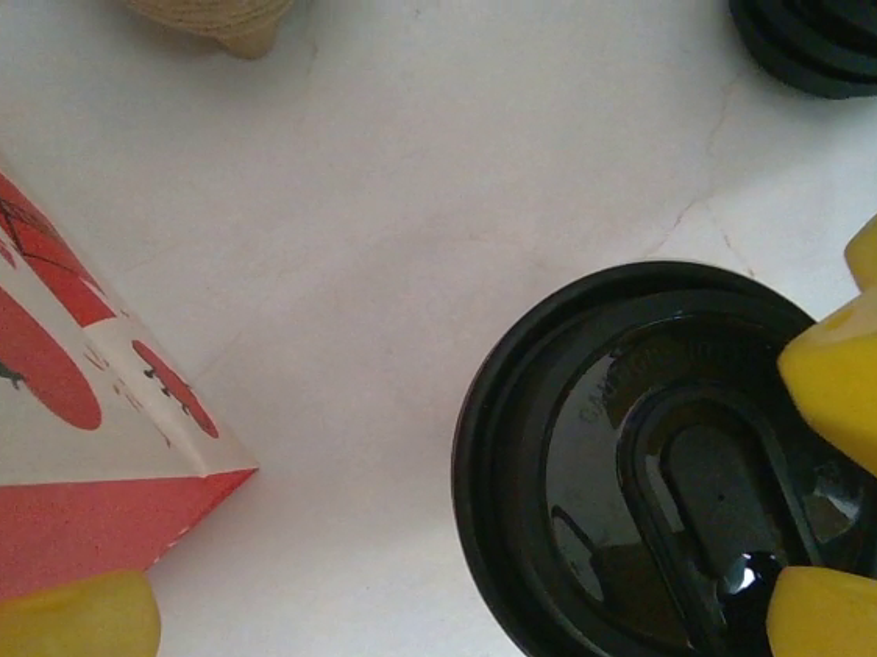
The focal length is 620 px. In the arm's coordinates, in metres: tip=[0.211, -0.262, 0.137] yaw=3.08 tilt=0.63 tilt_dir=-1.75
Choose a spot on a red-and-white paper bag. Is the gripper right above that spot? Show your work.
Red-and-white paper bag: at (46, 422)
Spot straight below the gripper: (431, 534)
Gap right in the picture ~ -0.073 m
Gap up in the picture ~ 0.029 m
Picture right, in the arm's axes = (cos(yaw), sin(yaw)) = (cos(3.08), sin(3.08)) = (-0.998, 0.062)
Picture up, in the arm's axes = (-sin(yaw), cos(yaw)) = (-0.062, -0.998)
Move = gap right * picture right + gap up * picture up = -0.073 * (-0.998, 0.062) + 0.029 * (-0.062, -0.998) = (0.071, -0.033) m
Goal = tip + move = (0.211, -0.262) + (0.071, -0.033) = (0.282, -0.295) m
Length of the move = sqrt(0.071**2 + (-0.033)**2) = 0.078 m
Lined up (within 0.02 m)? 0.078 >= 0.02, so no
